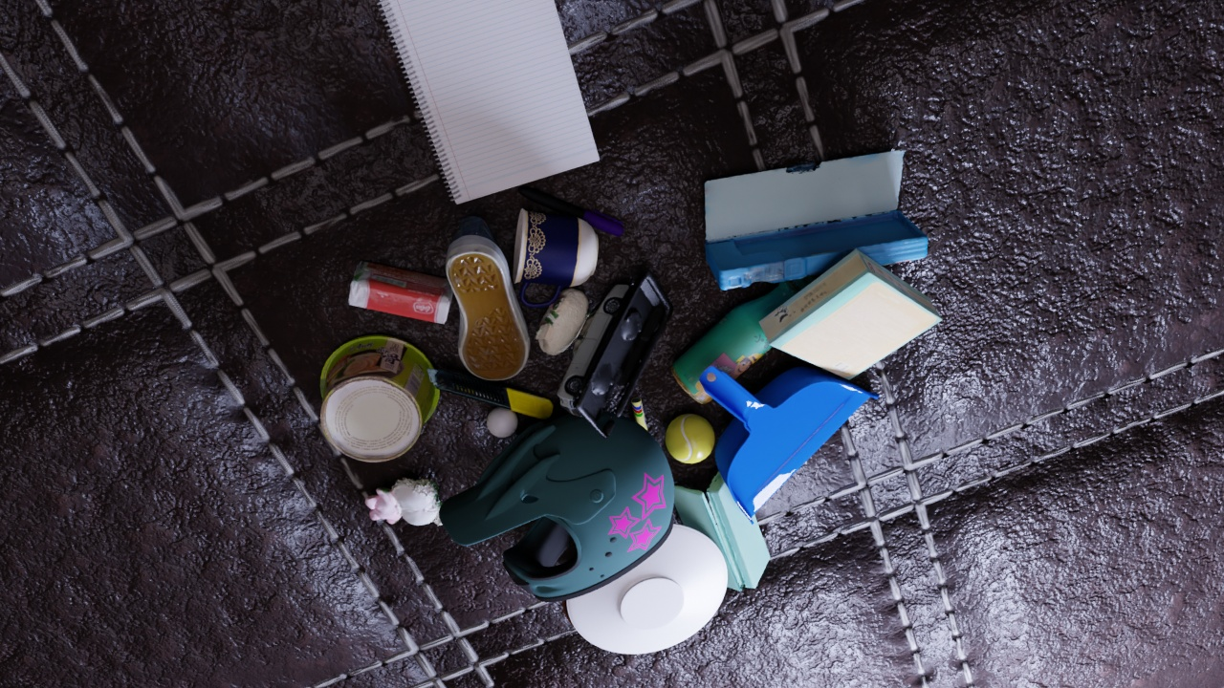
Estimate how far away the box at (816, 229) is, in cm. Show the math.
Edges: (706, 260), (917, 226)
Actual span ≈ 24.8 cm
Span in pixels = √((917 - 706)² + (260 - 226)²) = 214 px
Focal length ≈ 880 px
Distance = focal length × actual span / span in pixels = 880 × 24.8 / 214 = 102.0 cm
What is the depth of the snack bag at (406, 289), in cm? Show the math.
Edges: (351, 281), (451, 303)
Actual span ≈ 11.9 cm
Span in pixels = √((451 - 351)² + (303 - 281)²) = 102 px
Distance = focal length × actual span / span in pixels = 880 × 11.9 / 102 = 102.7 cm
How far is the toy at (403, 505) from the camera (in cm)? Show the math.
Edges: (365, 502), (440, 502)
Actual span ≈ 10.1 cm
Span in pixels = 440 - 365 = 75 px
Distance = focal length × actual span / span in pixels = 880 × 10.1 / 75 = 118.5 cm
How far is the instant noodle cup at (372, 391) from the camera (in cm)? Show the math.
Edges: (380, 335), (380, 462)
Actual span ≈ 15.6 cm
Span in pixels = 462 - 335 = 127 px
Distance = focal length × actual span / span in pixels = 880 × 15.6 / 127 = 108.1 cm
